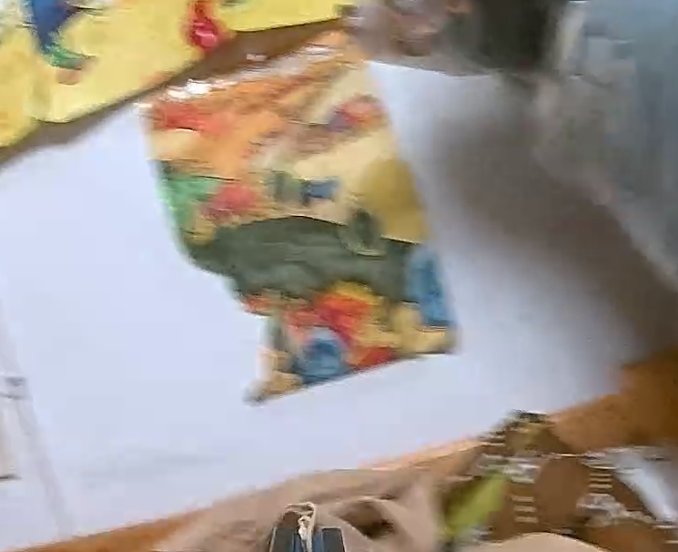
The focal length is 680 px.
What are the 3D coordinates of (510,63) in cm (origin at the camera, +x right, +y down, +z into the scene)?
(13.3, -16.9, 50.7)

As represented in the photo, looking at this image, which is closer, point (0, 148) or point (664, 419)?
point (664, 419)

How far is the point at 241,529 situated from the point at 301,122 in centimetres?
43.5

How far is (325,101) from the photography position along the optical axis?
2.405 ft

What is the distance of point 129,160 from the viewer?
767mm

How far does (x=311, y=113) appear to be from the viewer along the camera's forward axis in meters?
0.74

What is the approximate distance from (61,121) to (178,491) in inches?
18.74

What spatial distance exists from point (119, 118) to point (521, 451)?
0.57 metres

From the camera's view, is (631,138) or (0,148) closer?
(631,138)

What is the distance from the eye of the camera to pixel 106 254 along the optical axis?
2.560ft

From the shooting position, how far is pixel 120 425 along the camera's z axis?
2.614 ft

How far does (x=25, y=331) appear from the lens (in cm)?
80.4

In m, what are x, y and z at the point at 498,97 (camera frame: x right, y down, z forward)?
(0.170, -0.195, 0.708)

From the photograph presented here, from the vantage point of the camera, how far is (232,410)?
77.5 cm

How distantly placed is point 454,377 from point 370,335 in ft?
0.34

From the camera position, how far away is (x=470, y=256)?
0.73 m

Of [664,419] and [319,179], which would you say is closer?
[664,419]

